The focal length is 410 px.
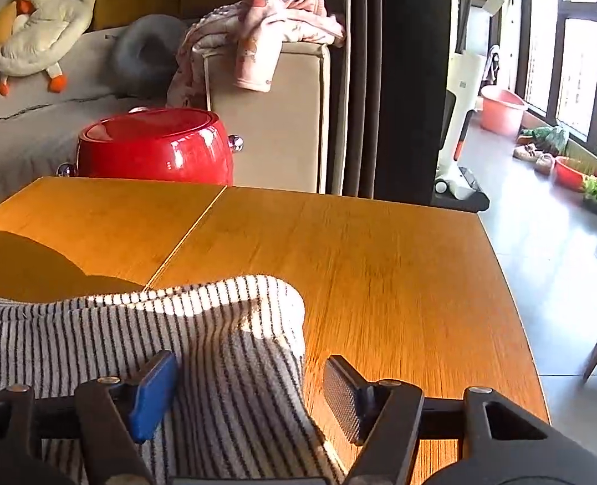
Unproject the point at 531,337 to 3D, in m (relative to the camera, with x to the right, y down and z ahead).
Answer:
(0.673, 0.256, 1.023)

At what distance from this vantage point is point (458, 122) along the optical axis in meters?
1.584

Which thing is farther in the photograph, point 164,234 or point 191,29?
point 191,29

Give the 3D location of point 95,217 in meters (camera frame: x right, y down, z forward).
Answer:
(-0.199, -0.027, 0.372)

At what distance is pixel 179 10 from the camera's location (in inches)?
53.79

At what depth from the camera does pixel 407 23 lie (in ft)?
3.621

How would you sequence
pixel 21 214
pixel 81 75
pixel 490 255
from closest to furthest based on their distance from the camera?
pixel 490 255 < pixel 21 214 < pixel 81 75

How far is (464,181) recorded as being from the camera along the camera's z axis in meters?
1.687

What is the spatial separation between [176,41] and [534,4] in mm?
3383

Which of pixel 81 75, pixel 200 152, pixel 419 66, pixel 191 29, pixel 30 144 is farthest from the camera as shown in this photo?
pixel 81 75

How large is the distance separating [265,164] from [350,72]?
0.327m

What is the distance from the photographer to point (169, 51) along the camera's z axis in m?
1.227

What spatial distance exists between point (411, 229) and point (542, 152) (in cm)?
270.2

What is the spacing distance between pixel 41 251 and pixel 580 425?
43.48 inches

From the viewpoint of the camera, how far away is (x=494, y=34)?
318.9 centimetres

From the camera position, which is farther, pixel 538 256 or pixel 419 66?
pixel 538 256

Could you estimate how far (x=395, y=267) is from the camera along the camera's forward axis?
1.035 ft

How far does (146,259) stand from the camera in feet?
1.023

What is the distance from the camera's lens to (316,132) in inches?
32.06

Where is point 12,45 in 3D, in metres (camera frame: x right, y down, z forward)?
(-1.142, -0.849, 1.264)

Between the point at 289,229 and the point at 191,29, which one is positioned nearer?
the point at 289,229

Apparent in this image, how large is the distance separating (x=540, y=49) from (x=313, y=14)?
320.0cm

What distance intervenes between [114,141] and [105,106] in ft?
2.670
